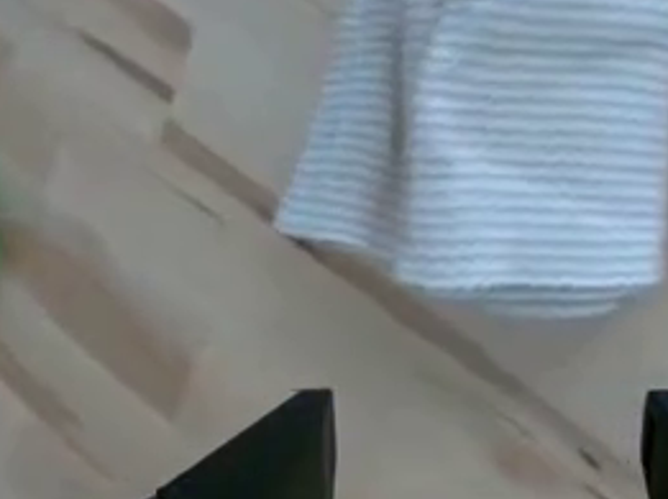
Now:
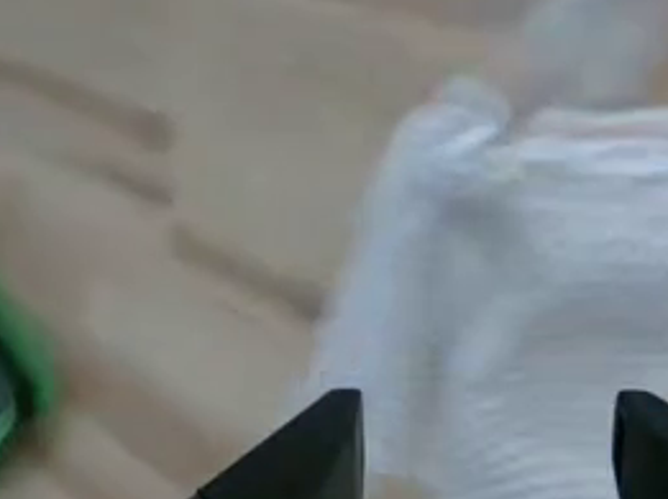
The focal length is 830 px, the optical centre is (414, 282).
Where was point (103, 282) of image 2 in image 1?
[75, 158]
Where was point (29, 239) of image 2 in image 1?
[5, 100]
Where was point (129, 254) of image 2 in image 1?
[110, 137]
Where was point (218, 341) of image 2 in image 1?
[181, 235]
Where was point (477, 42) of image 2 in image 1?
hidden
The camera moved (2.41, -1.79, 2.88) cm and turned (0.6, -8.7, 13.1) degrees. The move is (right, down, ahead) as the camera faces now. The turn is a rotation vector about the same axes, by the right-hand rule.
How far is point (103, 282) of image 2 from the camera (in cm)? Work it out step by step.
Same point in image 1: (75, 158)
Lens distortion: small
With the camera's turn undone = (75, 158) rotated by (-0.6, 8.7, -13.1) degrees = (197, 235)
Disparity in x = 197 - 103 = 94 px
Pixels from centre = 197 - 414 = -217 px
Depth = (focal length · move right - pixels from centre · move ahead) / disparity = (830 · 2.41 - (-217) · 2.88) / 94 = (2000.3 - (-624.96)) / 94 = 2625.26 / 94 = 27.9 cm
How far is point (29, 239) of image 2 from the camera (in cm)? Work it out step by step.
Same point in image 1: (5, 100)
Lens distortion: small
With the camera's turn undone = (5, 100) rotated by (-0.6, 8.7, -13.1) degrees = (124, 197)
Disparity in x = 124 - 29 = 95 px
Pixels from centre = 124 - 414 = -290 px
Depth = (focal length · move right - pixels from centre · move ahead) / disparity = (830 · 2.41 - (-290) · 2.88) / 95 = (2000.3 - (-835.2)) / 95 = 2835.5 / 95 = 29.8 cm
